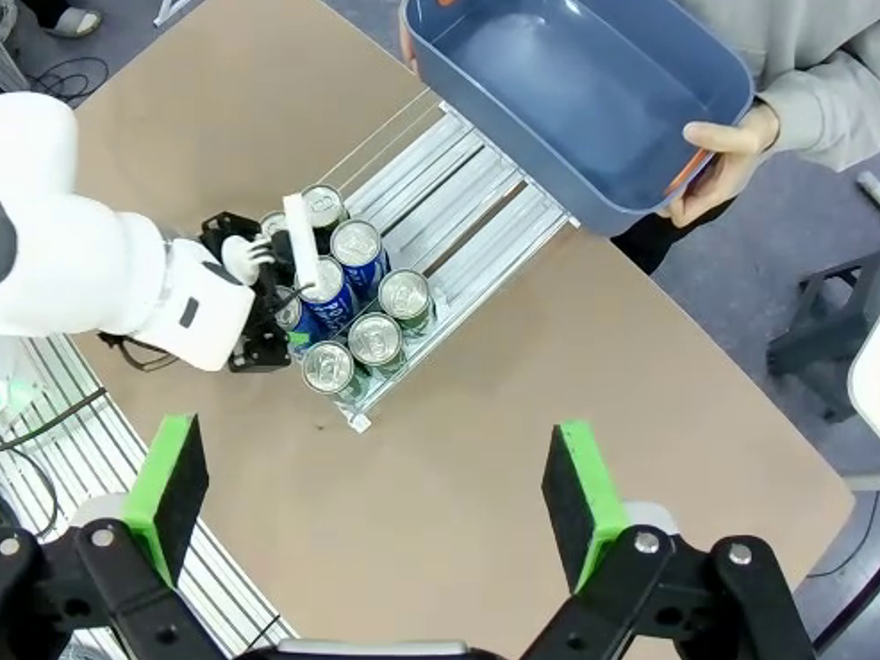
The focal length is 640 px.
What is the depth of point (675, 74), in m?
0.558
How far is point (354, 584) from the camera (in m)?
0.672
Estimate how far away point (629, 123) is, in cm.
58.0
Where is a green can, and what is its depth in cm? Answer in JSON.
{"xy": [404, 293], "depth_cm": 62.6}
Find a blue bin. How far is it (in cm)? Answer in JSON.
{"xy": [582, 70], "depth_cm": 60.4}
